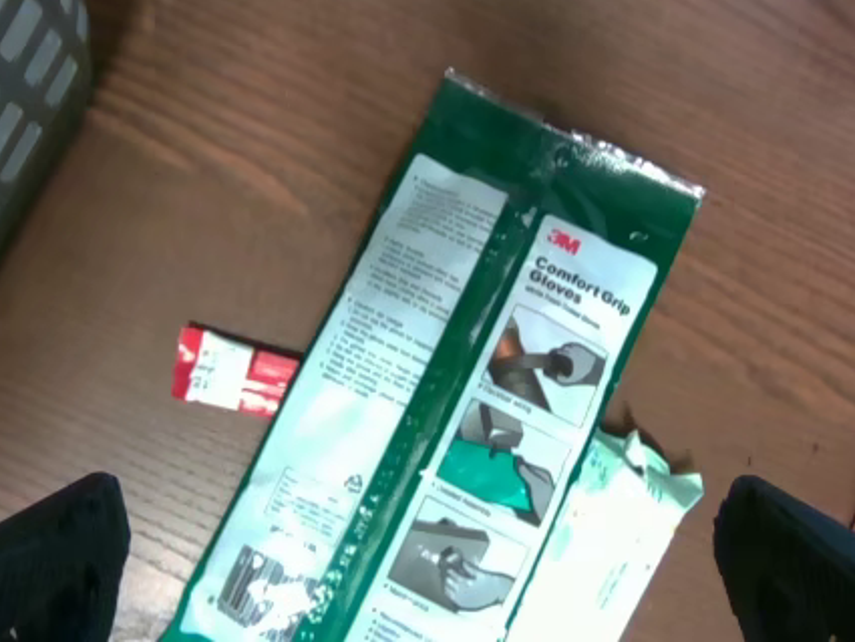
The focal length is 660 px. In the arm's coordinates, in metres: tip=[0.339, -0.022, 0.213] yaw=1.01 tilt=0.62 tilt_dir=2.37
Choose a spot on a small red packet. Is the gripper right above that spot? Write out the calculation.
Small red packet: pixel (236, 373)
Spot straight below the gripper: (348, 424)
Gap right in the picture ≈ -0.052 m
Gap up in the picture ≈ 0.022 m
Picture right, in the arm's axes = (cos(yaw), sin(yaw)) = (cos(1.01), sin(1.01)) = (0.532, 0.847)
Picture up, in the arm's axes = (-sin(yaw), cos(yaw)) = (-0.847, 0.532)
Move = gap right × picture right + gap up × picture up = -0.052 × (0.532, 0.847) + 0.022 × (-0.847, 0.532) = (-0.046, -0.032) m
Target = tip + move = (0.339, -0.022) + (-0.046, -0.032) = (0.293, -0.054) m
Length of the move = √((-0.046)² + (-0.032)²) = 0.056 m
Lined up (within 0.02 m)? 0.056 ≥ 0.02, so no
